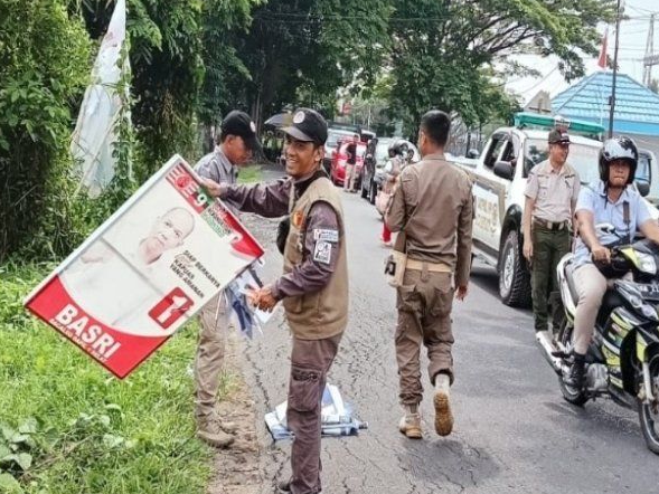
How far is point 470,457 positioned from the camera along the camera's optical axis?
17.6ft

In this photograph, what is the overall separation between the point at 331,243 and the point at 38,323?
11.1ft

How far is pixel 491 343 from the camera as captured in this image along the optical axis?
8249mm

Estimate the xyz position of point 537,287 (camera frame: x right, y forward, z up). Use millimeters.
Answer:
(1812, 8388, -356)

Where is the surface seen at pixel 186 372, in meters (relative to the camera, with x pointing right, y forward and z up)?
(-0.95, 6.41, -0.83)

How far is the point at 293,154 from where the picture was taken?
441cm

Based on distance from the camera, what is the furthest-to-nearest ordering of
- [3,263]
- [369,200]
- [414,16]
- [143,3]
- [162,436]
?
[414,16] > [369,200] > [143,3] > [3,263] > [162,436]

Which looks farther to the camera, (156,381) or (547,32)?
(547,32)

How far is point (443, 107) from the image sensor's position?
37.7 metres

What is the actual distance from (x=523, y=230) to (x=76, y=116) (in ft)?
17.7

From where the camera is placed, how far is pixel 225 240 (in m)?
4.20

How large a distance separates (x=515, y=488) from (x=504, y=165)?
509cm

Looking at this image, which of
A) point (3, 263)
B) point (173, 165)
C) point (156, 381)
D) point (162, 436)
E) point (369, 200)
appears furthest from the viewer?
point (369, 200)

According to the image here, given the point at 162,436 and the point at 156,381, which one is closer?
the point at 162,436

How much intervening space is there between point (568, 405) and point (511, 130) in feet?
18.0

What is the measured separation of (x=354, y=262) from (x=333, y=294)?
7.87m

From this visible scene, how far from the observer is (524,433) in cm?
585

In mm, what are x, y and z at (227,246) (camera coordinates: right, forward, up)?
(-441, 4203, 2)

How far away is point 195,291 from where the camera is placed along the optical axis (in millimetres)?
4186

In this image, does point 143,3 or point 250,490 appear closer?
point 250,490

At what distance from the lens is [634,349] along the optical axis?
5.72 metres

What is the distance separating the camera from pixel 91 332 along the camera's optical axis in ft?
13.3

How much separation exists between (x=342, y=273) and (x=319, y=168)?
1.65 ft
